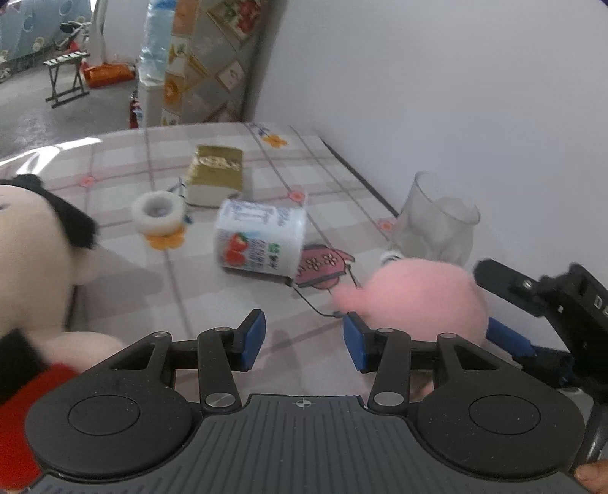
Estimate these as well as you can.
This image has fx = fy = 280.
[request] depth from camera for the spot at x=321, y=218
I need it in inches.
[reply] Close to 11.4 in.
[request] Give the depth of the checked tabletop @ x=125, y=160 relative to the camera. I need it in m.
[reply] It's about 0.261 m away.
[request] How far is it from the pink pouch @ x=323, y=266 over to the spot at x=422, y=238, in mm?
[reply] Estimated: 94 mm.
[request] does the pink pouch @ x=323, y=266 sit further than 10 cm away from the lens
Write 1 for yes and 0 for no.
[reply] 1
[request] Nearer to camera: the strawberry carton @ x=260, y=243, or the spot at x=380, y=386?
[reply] The spot at x=380, y=386, I think.
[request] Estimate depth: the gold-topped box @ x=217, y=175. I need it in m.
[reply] The gold-topped box @ x=217, y=175 sits about 0.248 m away.
